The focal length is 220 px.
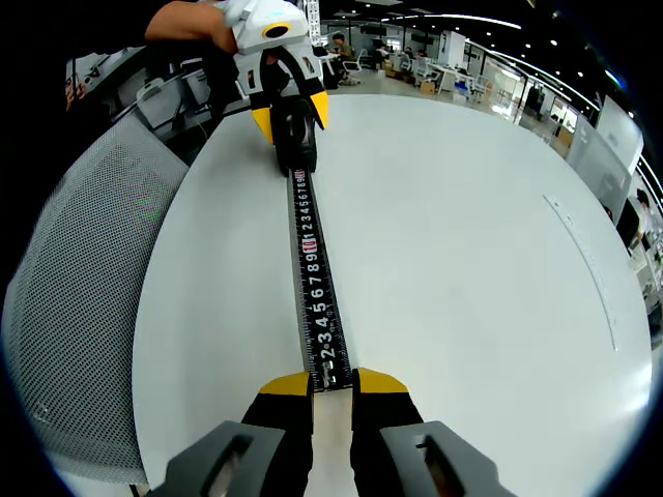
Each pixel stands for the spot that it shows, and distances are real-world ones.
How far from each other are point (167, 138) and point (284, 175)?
1.15 meters

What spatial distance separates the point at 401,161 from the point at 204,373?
0.29 m

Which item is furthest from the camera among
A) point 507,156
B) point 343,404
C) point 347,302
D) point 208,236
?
point 507,156

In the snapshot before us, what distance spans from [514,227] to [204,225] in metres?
0.33

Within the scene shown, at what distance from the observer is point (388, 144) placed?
0.847 ft

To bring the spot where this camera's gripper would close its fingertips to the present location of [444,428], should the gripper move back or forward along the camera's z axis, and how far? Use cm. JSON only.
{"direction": "back", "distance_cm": 7.8}

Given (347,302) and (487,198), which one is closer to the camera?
(347,302)

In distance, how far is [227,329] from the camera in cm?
14.2

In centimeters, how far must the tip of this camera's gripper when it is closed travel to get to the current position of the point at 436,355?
6.4

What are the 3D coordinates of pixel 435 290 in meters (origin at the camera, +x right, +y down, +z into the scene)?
(0.075, 0.020, 0.150)

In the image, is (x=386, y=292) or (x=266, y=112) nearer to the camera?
(x=386, y=292)

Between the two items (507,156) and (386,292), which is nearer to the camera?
(386,292)

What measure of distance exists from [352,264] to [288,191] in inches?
4.24

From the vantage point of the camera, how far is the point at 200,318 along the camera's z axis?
146 mm

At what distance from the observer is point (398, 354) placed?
128 millimetres

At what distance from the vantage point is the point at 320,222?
0.601ft

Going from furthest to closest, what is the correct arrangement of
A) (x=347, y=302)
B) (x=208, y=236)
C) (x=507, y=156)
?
(x=507, y=156) > (x=208, y=236) > (x=347, y=302)

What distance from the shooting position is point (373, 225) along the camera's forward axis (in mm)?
185

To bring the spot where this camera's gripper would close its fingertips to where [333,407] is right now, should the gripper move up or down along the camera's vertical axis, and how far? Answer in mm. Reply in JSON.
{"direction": "down", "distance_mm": 26}

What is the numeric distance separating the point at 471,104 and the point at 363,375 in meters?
4.05

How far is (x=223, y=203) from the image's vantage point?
8.45 inches

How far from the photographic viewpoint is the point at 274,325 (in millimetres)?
143

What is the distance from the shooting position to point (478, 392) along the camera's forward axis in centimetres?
10.7

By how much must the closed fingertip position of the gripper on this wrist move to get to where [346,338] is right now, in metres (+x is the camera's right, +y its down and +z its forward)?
(0.004, -0.013, 0.011)

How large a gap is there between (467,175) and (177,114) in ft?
4.61

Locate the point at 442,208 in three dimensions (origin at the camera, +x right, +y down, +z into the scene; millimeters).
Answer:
(107, -53, 192)

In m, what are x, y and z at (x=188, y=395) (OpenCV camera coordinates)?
(-0.108, 0.098, 0.113)
